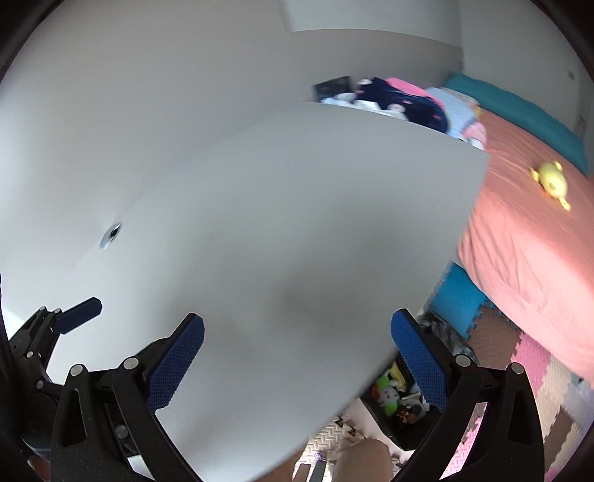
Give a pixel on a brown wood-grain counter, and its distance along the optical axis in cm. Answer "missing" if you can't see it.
missing
Where in the image can you see the black-lined bin? Answer "missing" if you can't see it.
(418,404)
